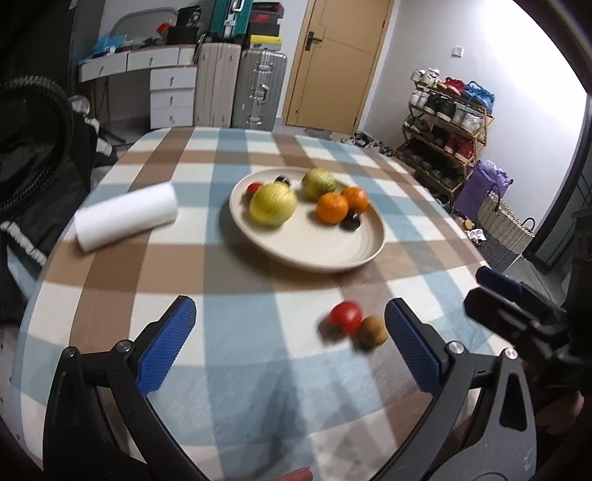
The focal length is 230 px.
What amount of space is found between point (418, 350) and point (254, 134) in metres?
0.559

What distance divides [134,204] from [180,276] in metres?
0.095

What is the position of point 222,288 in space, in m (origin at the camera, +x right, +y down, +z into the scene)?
(-0.063, 0.052, 0.200)

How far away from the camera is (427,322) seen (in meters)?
0.208

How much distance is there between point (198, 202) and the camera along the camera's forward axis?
0.939 feet

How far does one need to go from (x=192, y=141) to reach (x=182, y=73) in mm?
1303

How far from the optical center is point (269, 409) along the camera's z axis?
12.7cm

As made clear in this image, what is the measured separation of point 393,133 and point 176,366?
245.0 cm

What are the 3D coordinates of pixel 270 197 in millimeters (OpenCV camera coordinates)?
(-22, -37, 243)

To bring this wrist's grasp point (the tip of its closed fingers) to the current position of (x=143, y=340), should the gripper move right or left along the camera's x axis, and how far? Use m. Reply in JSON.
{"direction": "left", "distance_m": 0.058}

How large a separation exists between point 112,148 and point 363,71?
2.443 meters

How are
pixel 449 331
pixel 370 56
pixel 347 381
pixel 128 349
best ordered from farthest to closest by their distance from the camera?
pixel 370 56 > pixel 449 331 > pixel 347 381 > pixel 128 349

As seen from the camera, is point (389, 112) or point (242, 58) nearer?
point (242, 58)

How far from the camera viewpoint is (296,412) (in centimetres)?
12.9

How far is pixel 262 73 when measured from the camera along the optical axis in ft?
4.422

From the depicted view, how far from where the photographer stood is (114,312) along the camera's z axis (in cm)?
14.9

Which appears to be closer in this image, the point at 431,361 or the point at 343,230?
the point at 431,361

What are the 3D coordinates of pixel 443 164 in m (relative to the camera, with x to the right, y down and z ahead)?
(1.143, -0.503, 1.373)

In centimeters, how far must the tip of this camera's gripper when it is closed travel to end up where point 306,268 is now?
8.3

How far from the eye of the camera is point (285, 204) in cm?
24.6

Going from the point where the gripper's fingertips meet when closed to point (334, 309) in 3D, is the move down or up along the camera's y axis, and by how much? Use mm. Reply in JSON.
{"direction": "down", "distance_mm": 31}

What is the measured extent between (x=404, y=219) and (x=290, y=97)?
2.123m

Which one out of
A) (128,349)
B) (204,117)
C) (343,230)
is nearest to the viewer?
(128,349)

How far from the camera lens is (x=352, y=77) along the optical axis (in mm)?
1971

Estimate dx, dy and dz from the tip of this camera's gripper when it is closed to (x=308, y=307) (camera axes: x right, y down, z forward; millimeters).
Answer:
(17, 35, 73)

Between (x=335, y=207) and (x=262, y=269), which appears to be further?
(x=335, y=207)

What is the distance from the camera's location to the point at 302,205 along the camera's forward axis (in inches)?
12.55
